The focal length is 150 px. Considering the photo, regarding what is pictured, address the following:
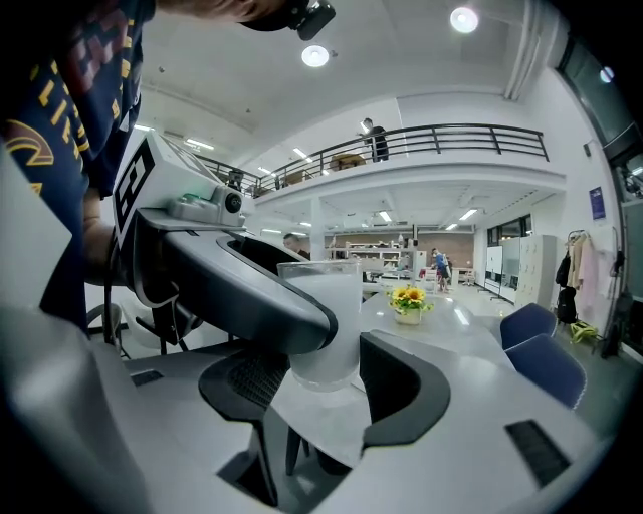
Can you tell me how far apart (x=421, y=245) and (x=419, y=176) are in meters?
4.51

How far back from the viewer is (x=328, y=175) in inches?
122.22

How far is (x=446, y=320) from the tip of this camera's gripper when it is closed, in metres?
0.83

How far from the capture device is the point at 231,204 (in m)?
0.12

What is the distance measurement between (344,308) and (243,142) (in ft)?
20.97

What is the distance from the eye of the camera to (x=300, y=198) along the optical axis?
3612mm

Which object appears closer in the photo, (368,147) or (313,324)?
(313,324)

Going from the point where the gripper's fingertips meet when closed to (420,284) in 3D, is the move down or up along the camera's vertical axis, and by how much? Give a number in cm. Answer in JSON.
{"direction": "down", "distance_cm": 78.9}

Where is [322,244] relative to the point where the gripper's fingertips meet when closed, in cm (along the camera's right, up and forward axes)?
(-0.3, 38.1, 337.7)

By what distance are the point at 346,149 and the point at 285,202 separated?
2.06 m

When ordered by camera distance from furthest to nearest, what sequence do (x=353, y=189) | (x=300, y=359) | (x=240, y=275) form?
(x=353, y=189)
(x=300, y=359)
(x=240, y=275)

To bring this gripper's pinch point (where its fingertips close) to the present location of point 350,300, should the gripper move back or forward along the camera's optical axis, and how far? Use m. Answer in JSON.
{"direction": "back", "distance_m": 0.026}

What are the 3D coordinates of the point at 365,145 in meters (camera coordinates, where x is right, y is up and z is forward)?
(0.949, 2.526, 2.836)

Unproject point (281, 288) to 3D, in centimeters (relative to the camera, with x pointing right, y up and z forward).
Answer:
(-1.9, -1.4, 6.8)

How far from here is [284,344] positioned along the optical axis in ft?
0.20

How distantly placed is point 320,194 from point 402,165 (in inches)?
71.19

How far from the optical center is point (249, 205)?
4.45 meters

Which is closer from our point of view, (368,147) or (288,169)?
(368,147)

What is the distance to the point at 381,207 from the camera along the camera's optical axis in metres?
4.21

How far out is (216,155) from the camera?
14.315 feet

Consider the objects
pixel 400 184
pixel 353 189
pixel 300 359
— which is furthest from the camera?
pixel 353 189

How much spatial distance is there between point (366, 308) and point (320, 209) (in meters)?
2.93

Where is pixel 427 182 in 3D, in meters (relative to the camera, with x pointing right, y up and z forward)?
(1.935, 1.411, 2.290)

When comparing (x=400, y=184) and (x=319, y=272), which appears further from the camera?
(x=400, y=184)

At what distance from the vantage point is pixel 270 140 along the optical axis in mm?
4132

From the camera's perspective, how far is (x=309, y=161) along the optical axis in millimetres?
3676

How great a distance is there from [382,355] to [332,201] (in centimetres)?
401.2
